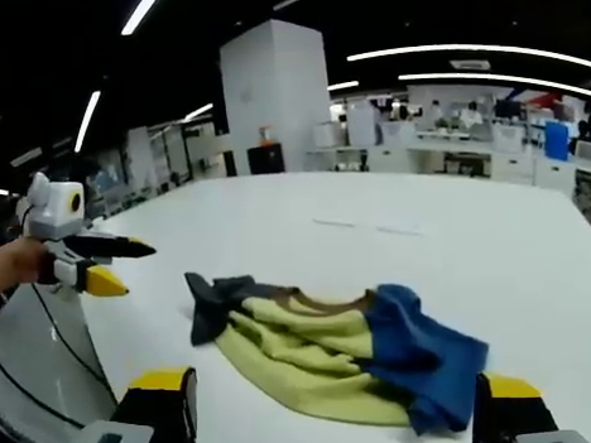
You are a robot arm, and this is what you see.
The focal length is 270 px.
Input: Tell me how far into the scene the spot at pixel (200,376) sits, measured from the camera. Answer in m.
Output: ~0.261 meters
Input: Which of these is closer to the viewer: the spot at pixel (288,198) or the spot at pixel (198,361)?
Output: The spot at pixel (198,361)
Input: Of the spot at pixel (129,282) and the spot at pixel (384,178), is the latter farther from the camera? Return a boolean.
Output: True
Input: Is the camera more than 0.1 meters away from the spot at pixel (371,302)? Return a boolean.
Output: True
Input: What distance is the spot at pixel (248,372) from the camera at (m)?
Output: ~0.256 meters
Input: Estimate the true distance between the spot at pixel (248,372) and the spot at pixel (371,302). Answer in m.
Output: ~0.159 meters
